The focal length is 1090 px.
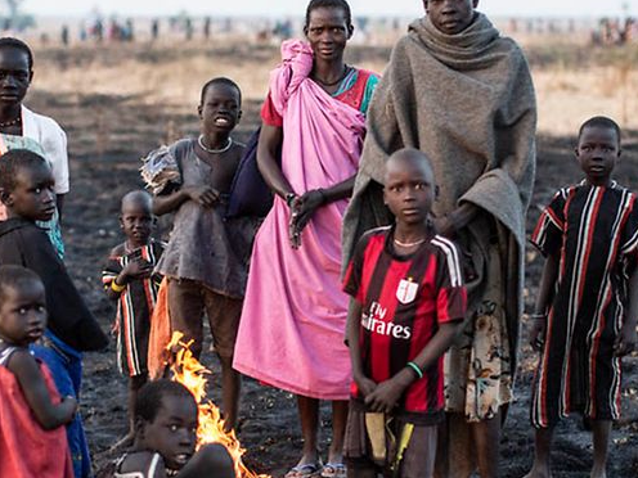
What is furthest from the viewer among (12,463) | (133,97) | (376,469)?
(133,97)

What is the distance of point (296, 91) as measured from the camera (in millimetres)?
4625

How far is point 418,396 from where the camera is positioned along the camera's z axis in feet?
11.8

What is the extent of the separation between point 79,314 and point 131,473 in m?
0.62

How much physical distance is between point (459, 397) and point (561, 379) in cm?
71

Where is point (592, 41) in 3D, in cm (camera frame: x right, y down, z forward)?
(1074, -774, 4399)

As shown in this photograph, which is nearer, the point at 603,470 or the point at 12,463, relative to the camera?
the point at 12,463

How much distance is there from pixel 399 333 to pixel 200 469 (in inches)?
31.1

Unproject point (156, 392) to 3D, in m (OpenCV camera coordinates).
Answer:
(-0.51, 0.48, 3.39)

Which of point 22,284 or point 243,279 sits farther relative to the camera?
point 243,279

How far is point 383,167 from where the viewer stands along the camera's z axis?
13.5 ft

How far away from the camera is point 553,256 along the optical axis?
4609 millimetres

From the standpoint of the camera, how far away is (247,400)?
6059 millimetres

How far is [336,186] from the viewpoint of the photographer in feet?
15.0

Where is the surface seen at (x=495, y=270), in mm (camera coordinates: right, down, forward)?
(654, 118, 4080)

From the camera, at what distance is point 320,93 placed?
4601 millimetres

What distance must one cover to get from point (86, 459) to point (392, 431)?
1.05 metres

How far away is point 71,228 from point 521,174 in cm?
700

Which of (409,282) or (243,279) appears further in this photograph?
(243,279)

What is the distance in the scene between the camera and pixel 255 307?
15.7 feet

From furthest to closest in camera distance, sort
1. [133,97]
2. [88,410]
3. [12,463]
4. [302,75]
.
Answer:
[133,97] > [88,410] > [302,75] > [12,463]

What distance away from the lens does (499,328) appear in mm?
4077

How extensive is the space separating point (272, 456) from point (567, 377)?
146cm
